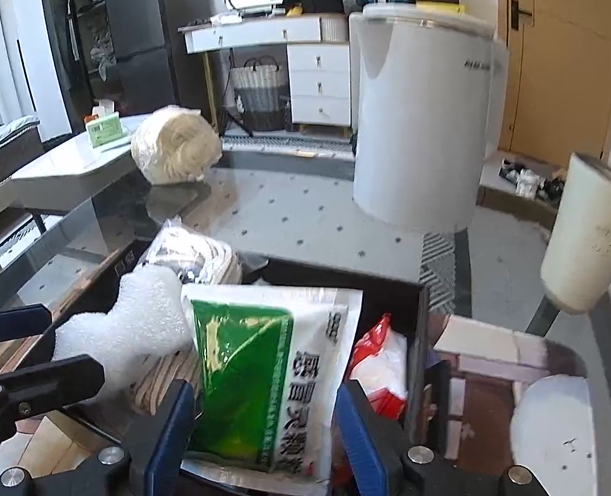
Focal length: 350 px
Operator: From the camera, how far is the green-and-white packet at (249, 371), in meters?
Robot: In this image, the depth of the green-and-white packet at (249, 371) is roughly 0.118 m.
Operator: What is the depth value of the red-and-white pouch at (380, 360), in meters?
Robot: The range from the camera to the red-and-white pouch at (380, 360) is 0.144 m.
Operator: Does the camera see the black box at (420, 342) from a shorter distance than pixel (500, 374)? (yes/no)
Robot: yes
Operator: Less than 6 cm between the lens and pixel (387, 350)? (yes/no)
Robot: no
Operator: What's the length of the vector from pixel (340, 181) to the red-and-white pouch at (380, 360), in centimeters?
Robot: From pixel (340, 181) to the red-and-white pouch at (380, 360) it is 34.1 cm.
